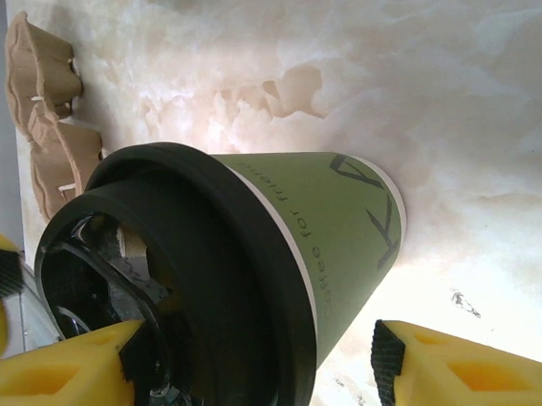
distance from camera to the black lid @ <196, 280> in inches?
Approximately 2.9 in.
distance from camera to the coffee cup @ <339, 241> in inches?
Approximately 4.1 in.
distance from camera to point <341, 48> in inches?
Approximately 7.0 in.
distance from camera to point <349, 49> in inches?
Approximately 6.9 in.
